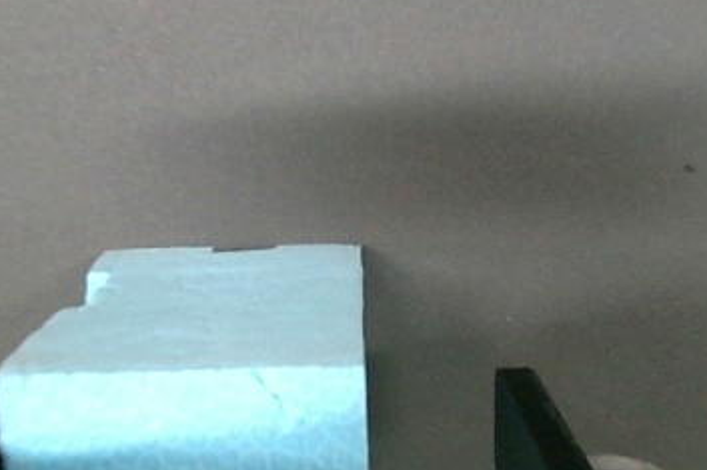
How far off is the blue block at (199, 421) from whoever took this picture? 112 mm
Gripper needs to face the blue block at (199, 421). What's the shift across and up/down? 7 mm to the left, 24 mm up
